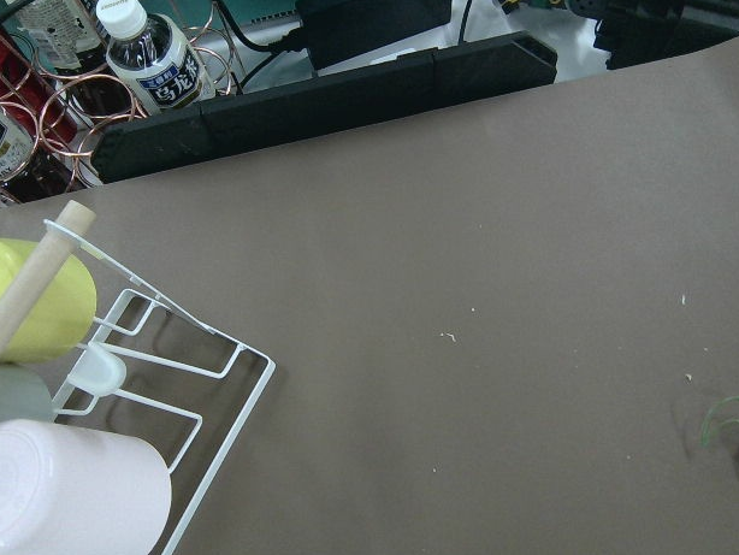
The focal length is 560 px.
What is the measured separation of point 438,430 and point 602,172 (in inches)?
9.25

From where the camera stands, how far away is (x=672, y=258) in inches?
15.95

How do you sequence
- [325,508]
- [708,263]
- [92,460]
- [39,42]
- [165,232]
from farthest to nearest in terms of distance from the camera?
[39,42] > [165,232] > [708,263] > [325,508] > [92,460]

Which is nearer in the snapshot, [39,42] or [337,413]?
[337,413]

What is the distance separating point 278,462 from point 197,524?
0.065 meters

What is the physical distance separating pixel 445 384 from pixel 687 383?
160 mm

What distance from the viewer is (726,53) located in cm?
46.0

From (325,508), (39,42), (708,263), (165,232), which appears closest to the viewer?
(325,508)

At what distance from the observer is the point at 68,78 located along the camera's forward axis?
0.498 meters

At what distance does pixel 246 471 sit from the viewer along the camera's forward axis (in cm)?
37.6

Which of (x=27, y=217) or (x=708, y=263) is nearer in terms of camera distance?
(x=708, y=263)

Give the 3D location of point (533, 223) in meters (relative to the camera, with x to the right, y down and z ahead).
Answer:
(0.124, -0.041, 0.424)

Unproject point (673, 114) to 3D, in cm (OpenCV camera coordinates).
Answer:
(24.2, -13.0, 44.8)

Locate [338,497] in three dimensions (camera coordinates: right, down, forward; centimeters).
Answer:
(-2.0, 14.4, 36.5)

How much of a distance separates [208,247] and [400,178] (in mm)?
161

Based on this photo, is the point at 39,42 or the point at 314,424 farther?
the point at 39,42

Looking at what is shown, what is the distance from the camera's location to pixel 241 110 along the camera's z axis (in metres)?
0.432

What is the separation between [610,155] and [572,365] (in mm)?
172

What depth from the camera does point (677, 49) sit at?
49.1 cm

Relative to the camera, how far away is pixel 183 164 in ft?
1.550

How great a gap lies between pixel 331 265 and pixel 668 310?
242 millimetres

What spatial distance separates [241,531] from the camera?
0.362 metres

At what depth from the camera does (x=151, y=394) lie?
40.0 cm
